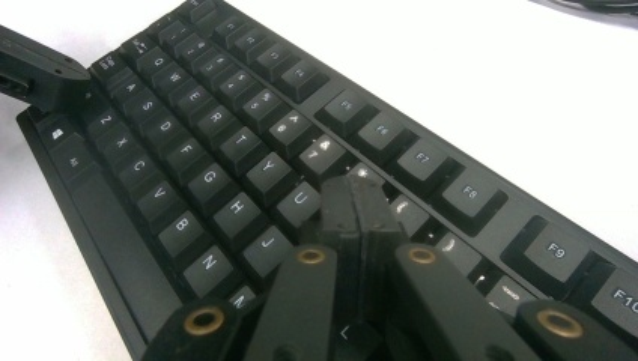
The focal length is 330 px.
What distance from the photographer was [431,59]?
0.555 ft

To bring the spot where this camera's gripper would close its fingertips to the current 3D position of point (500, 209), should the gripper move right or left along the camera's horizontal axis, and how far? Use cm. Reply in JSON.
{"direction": "right", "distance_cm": 5.0}

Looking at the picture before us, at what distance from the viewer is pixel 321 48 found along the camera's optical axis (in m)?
0.185

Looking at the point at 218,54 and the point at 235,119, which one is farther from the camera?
the point at 218,54

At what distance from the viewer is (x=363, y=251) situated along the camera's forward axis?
0.073 metres

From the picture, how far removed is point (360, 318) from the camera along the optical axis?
78 millimetres

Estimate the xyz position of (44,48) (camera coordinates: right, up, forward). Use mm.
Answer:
(-130, 63, 154)

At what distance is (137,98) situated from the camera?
0.157 metres

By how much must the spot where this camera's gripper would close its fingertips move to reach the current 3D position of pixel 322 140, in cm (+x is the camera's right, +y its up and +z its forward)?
(-0.7, 2.2, 1.2)

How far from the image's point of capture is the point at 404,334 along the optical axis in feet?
0.220

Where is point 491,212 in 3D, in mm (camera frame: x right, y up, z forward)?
(55, -10, 104)

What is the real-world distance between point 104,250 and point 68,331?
0.037 m

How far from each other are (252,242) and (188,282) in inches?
0.95

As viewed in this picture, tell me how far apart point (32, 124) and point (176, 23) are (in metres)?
0.091

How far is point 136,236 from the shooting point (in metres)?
0.121

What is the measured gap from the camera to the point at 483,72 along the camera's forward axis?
0.523ft

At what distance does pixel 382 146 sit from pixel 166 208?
84 millimetres

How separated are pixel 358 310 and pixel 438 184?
0.054 m

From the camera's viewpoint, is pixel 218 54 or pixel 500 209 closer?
pixel 500 209

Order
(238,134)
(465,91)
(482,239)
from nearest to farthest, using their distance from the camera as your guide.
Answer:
(482,239), (238,134), (465,91)

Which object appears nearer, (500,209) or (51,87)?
(500,209)

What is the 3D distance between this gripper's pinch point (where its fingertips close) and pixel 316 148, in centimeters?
2.4

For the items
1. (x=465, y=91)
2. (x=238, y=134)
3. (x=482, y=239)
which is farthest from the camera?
(x=465, y=91)

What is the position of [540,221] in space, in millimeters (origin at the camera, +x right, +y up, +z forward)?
(68, -13, 99)

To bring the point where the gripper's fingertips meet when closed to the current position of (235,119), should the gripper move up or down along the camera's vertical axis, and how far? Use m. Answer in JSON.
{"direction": "up", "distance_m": 0.032}

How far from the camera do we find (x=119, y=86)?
16.4cm

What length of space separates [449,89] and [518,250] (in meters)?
0.089
